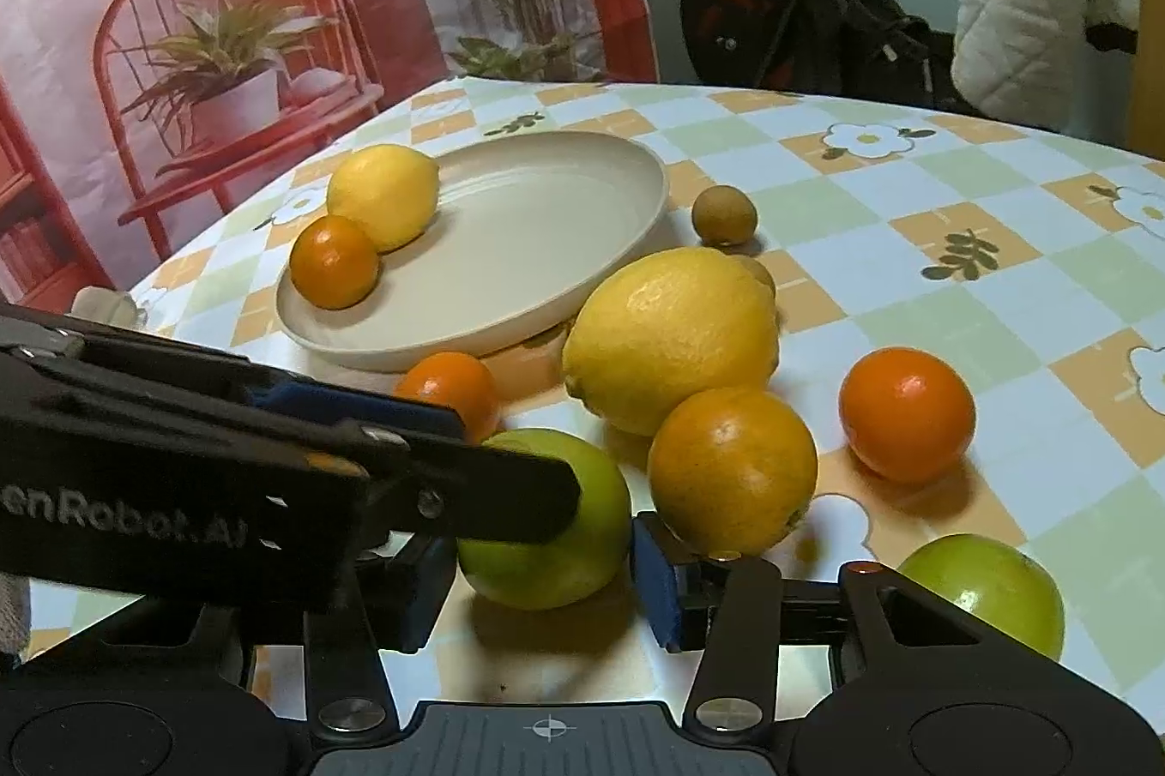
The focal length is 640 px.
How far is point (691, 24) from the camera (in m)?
1.247
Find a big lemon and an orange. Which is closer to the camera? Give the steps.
Big lemon: at (671, 340), depth ≈ 17.1 cm
Orange: at (334, 261), depth ≈ 28.5 cm
Depths: 17.1 < 28.5
Closer to the camera: big lemon
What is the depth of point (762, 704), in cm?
5.9
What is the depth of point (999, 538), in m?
0.140
